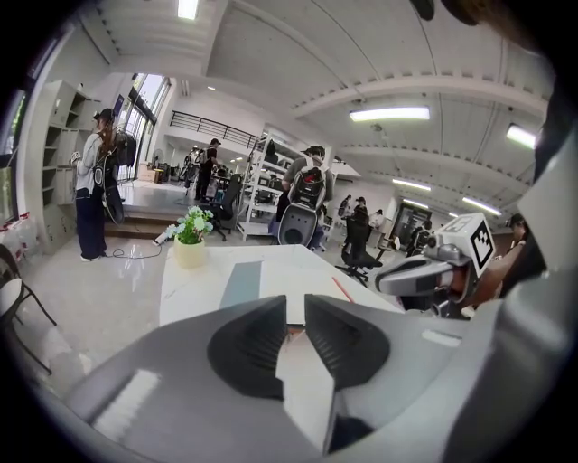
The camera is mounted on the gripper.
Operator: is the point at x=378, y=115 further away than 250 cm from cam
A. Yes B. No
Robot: B
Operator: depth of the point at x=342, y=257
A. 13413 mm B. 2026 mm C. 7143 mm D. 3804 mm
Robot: B
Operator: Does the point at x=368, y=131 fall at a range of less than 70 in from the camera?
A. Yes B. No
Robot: B
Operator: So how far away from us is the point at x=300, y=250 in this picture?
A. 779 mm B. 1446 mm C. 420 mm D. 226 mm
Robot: A
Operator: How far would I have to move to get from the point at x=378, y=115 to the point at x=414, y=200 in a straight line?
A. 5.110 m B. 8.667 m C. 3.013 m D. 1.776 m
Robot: A
